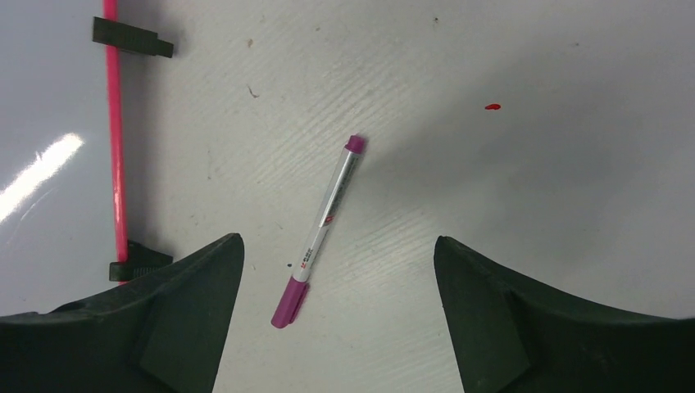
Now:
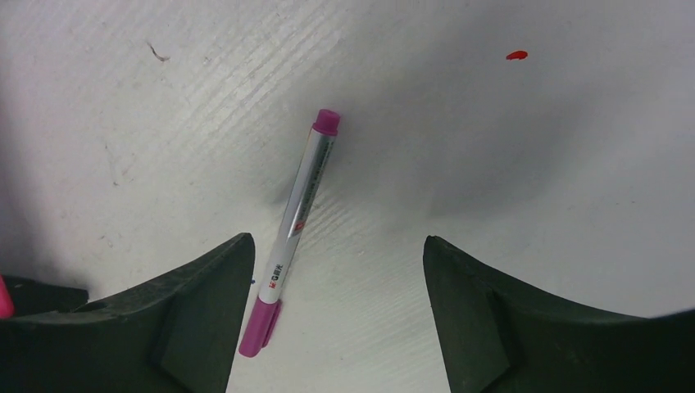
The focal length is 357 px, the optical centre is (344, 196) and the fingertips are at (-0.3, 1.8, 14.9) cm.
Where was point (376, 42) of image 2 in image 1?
[394, 93]
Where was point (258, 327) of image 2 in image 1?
[288, 302]
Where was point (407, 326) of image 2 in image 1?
[411, 322]
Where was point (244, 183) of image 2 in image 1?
[295, 185]
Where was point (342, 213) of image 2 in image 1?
[364, 213]
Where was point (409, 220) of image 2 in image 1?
[419, 225]
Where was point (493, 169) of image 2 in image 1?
[481, 189]
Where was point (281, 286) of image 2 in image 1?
[310, 269]
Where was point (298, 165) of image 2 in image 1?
[333, 173]
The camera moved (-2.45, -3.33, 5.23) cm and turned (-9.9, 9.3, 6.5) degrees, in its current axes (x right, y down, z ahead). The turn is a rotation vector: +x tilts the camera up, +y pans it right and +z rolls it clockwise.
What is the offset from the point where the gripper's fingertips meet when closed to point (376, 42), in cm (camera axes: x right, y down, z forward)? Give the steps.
In image 1: (394, 93)
Lens distortion: small
Corrected for the turn = (394, 93) rotated by (9.9, -9.3, -6.5) degrees = (321, 21)
Disparity in x = 321 - 376 = -55 px
Pixels from centre = 321 - 344 = -23 px
Depth = (focal length · move right - pixels from centre · move ahead) / disparity = (357 · (-2.45) - (-23) · 5.23) / (-55) = (-874.65 - (-120.29)) / (-55) = -754.36 / (-55) = 13.7 cm
Right of the camera = (x - centre x) · depth / focal length = (376 - 344) · 13.7 / 357 = 1.2 cm
Down from the camera = (y - centre y) · depth / focal length = (42 - 196) · 13.7 / 357 = -5.9 cm
Offset = (right, down, depth) - fingertips = (1.2, -5.9, 13.7) - (-0.3, 1.8, 14.9) = (1.5, -7.7, -1.2) cm
Between the fingers? no
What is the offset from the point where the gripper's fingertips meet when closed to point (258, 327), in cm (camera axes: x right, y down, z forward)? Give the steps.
In image 1: (288, 302)
Lens distortion: small
Corrected for the turn = (288, 302) rotated by (9.9, -9.3, -6.5) degrees = (239, 249)
Disparity in y = 249 - 327 = -78 px
Pixels from centre = 249 - 196 = 53 px
Depth = (focal length · move down - pixels from centre · move ahead) / disparity = (357 · (-3.33) - 53 · 5.23) / (-78) = (-1188.81 - 277.19) / (-78) = -1466 / (-78) = 18.8 cm
Right of the camera = (x - centre x) · depth / focal length = (258 - 344) · 18.8 / 357 = -4.5 cm
Down from the camera = (y - centre y) · depth / focal length = (327 - 196) · 18.8 / 357 = 6.9 cm
Offset = (right, down, depth) - fingertips = (-4.5, 6.9, 18.8) - (-0.3, 1.8, 14.9) = (-4.2, 5.1, 3.9) cm
Between the fingers? no
